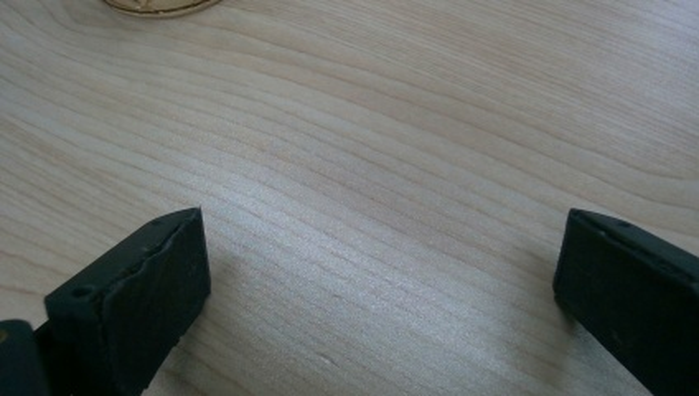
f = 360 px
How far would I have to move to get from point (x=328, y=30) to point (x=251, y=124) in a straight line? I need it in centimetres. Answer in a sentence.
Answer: The distance of point (x=328, y=30) from point (x=251, y=124) is about 5.2 cm.
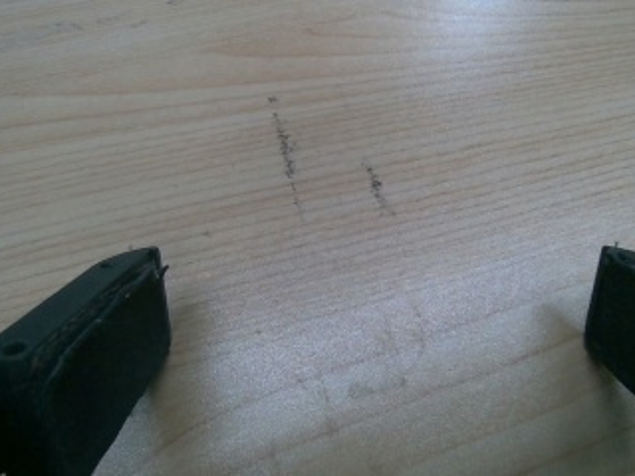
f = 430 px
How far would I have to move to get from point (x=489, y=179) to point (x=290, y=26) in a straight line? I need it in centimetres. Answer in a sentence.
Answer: The distance of point (x=489, y=179) from point (x=290, y=26) is about 8.3 cm.
